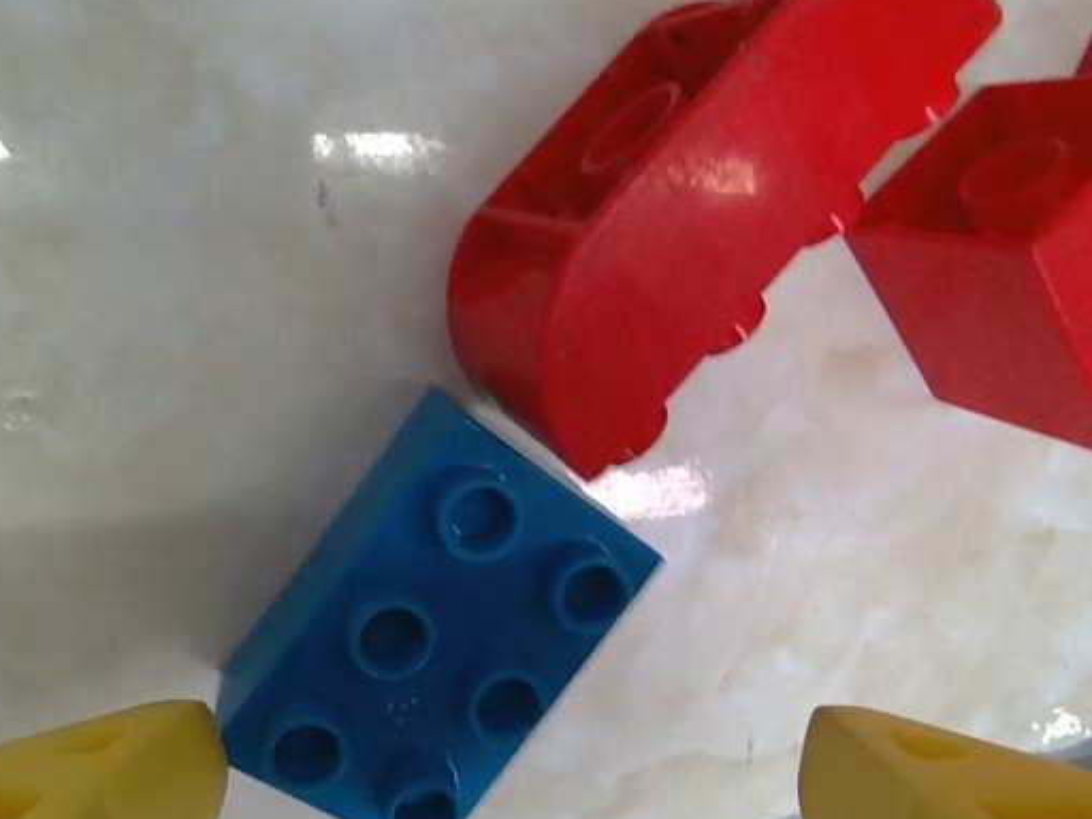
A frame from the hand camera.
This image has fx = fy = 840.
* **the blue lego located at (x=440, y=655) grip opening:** 48 mm
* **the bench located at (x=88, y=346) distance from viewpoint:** 93 mm
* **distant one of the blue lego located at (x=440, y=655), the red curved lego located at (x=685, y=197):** The blue lego
